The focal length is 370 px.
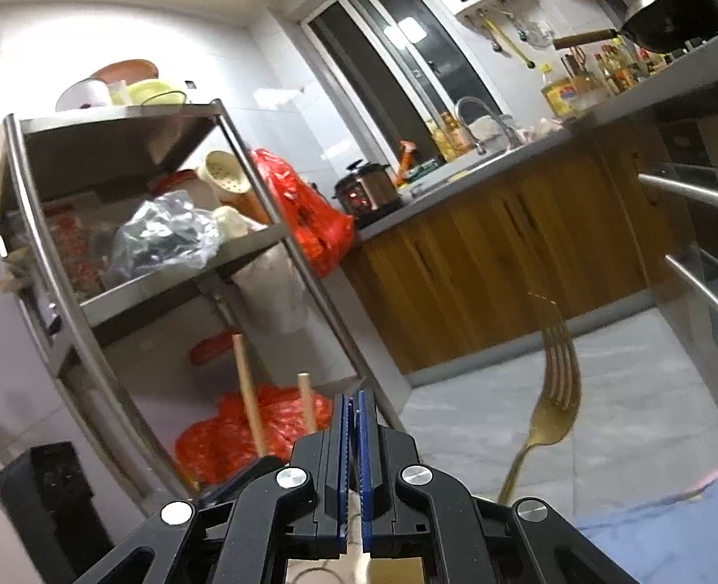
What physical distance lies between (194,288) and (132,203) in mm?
324

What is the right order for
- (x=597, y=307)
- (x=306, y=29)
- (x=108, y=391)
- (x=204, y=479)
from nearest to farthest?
(x=108, y=391), (x=204, y=479), (x=597, y=307), (x=306, y=29)

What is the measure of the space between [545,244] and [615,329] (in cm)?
44.7

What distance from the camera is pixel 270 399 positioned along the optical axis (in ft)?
2.40

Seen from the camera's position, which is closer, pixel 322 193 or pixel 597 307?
pixel 597 307

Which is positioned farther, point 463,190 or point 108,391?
point 463,190

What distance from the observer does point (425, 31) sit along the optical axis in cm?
173.4

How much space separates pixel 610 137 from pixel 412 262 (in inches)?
36.37

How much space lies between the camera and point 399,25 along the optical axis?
1770 millimetres

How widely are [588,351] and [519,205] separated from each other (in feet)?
2.00

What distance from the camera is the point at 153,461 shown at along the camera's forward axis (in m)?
0.43

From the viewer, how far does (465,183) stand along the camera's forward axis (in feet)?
4.32

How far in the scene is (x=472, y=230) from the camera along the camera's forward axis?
4.518ft

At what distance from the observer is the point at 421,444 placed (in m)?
1.29

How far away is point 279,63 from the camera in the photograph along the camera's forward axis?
1.86 metres

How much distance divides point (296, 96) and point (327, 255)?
1.13m

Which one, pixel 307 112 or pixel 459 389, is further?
pixel 307 112

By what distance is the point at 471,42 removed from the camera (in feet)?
5.07

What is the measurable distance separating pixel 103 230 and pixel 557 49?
1.13 metres

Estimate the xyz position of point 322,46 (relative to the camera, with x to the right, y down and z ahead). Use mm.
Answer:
(-224, -1562, 1985)

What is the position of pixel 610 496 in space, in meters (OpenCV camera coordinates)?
(0.591, 0.466, 0.620)

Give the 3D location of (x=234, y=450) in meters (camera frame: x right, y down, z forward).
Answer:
(-0.230, 0.288, 0.612)

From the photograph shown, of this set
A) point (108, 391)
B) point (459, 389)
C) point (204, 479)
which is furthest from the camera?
point (459, 389)
